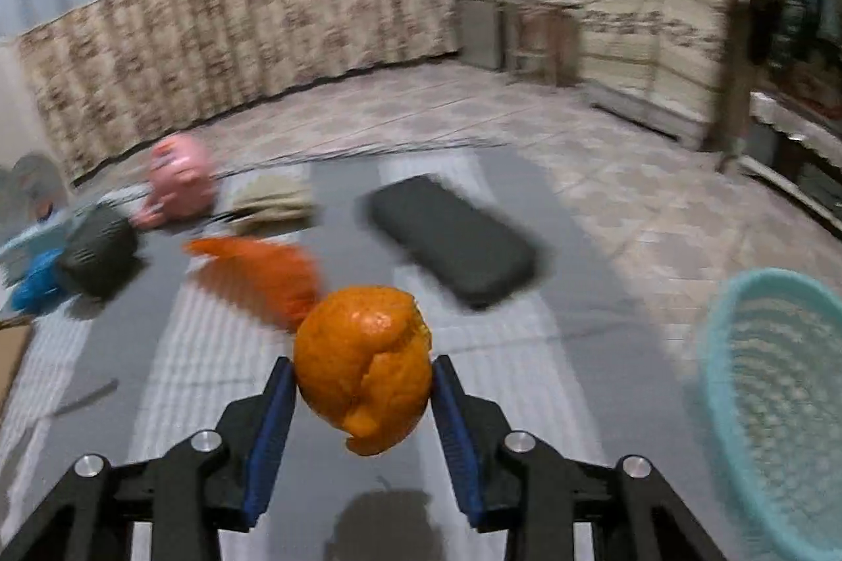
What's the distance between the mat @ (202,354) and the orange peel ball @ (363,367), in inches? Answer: 7.4 in.
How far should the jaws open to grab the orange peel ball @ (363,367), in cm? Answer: 3.8 cm.
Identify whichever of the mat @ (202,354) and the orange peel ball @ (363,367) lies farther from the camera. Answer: The mat.
